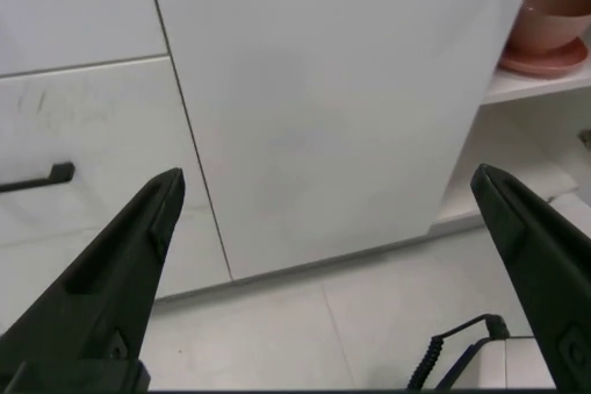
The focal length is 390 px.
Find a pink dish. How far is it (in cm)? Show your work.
Location: (552, 64)
Edge pixels: (502, 66), (587, 55)
Size in pixels = √((587 - 502)² + (66 - 55)²) = 86 px
Physical size ≈ 13.4 cm
Depth = focal length · physical size / size in pixels = 390 · 13.4 / 86 = 60.8 cm
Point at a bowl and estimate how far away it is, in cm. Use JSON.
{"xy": [554, 24], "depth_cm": 56.3}
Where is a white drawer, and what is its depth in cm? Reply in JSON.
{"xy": [12, 30], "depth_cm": 31.8}
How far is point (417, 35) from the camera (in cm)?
42.2
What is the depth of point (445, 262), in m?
0.84
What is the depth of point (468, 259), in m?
0.84
